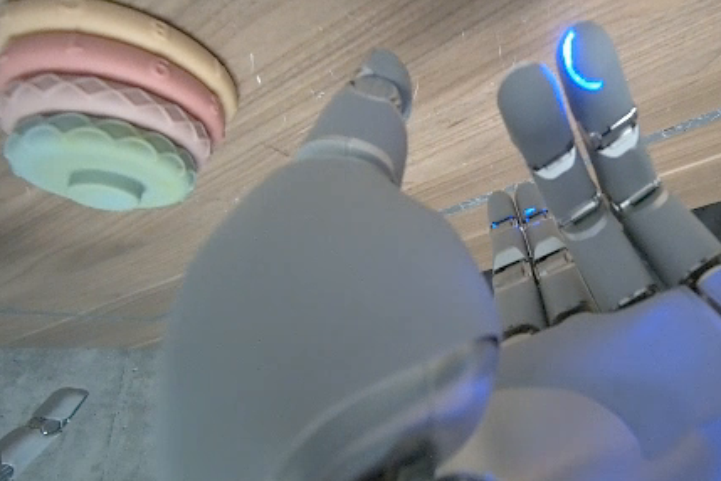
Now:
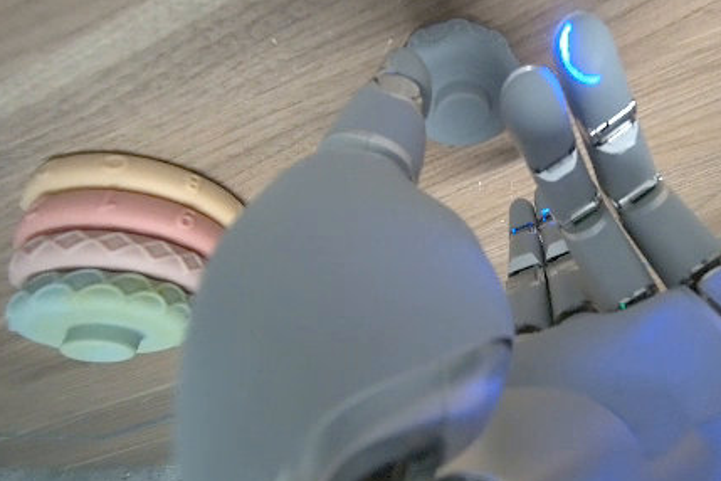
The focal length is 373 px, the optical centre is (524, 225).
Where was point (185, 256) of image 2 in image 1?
[167, 107]
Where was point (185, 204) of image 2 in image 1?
[156, 52]
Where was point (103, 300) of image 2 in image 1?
[93, 143]
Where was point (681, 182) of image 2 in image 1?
[684, 33]
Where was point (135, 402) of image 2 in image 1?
[173, 285]
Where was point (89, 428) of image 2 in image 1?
[141, 309]
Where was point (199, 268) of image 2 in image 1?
[183, 120]
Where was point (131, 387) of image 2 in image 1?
[166, 270]
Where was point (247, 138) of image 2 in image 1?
out of view
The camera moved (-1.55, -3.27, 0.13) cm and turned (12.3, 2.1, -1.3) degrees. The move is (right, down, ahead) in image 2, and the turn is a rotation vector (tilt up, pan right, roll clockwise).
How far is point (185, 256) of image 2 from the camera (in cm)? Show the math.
Match in image 1: (167, 107)
Lens distortion: small, but non-square pixels can throw off triangulation
Estimated depth ≈ 18.6 cm
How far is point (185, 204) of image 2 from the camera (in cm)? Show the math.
Match in image 1: (156, 52)
Lens distortion: small, but non-square pixels can throw off triangulation
Estimated depth ≈ 19.2 cm
